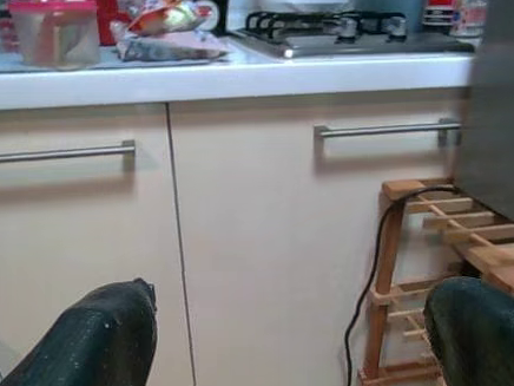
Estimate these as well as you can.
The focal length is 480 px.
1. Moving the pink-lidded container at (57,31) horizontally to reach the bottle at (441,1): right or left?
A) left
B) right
B
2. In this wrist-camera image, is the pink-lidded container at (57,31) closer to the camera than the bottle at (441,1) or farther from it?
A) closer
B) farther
A
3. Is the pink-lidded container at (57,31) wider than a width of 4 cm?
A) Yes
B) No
A
